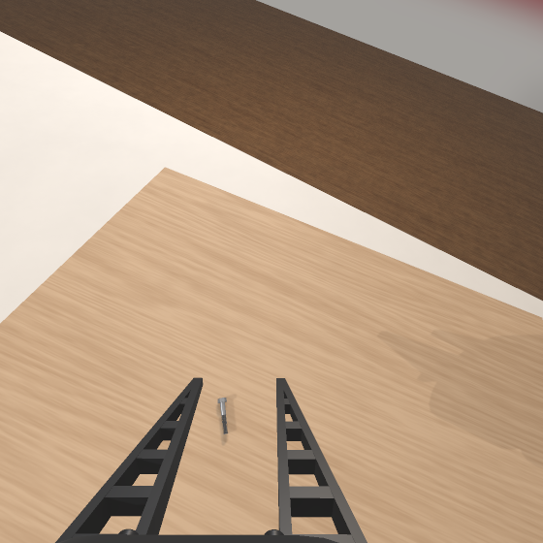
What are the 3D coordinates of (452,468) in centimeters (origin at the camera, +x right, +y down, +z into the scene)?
(14.8, 16.1, 22.3)

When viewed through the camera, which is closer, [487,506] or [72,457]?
[72,457]

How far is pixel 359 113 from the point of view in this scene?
2489 millimetres

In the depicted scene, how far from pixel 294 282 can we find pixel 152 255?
0.15 m

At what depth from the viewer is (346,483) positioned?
0.678 feet

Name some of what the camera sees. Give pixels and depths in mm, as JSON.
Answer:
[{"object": "bolt", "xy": [223, 413], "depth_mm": 214}]

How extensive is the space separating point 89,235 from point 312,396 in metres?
0.28

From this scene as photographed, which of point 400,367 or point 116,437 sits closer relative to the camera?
point 116,437

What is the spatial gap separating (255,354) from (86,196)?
0.872 feet

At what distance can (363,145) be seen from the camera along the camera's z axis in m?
2.21

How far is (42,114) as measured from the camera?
38.0 cm

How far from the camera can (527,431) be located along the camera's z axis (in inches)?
9.77

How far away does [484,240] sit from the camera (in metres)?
1.81

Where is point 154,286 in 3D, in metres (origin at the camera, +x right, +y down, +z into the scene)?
(-0.115, 0.015, 0.268)

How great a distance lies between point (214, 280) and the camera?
28.2 centimetres

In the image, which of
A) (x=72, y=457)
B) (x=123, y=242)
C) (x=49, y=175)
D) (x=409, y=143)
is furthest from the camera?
(x=409, y=143)

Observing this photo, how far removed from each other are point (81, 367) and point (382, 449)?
0.25m

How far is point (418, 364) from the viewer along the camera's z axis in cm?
26.7
